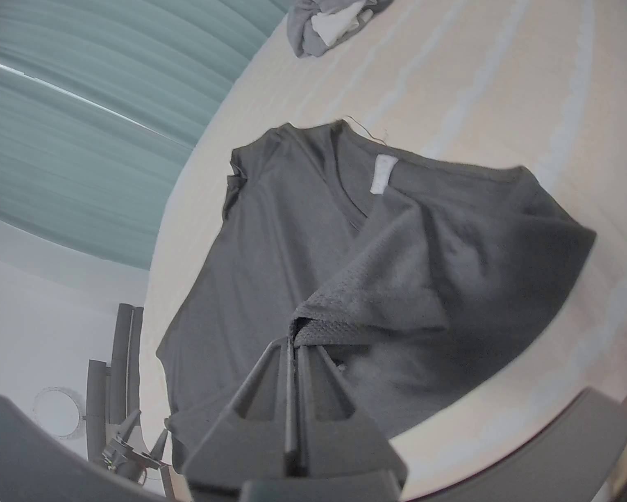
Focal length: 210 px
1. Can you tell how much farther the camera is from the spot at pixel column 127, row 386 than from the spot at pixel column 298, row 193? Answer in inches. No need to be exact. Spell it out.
forty-four inches
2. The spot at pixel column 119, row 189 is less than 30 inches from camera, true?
no
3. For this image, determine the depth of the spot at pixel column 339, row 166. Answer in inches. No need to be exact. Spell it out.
eight inches
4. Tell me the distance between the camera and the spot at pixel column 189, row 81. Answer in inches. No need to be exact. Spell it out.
thirty-nine inches
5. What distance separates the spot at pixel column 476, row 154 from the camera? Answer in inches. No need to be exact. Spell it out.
five inches
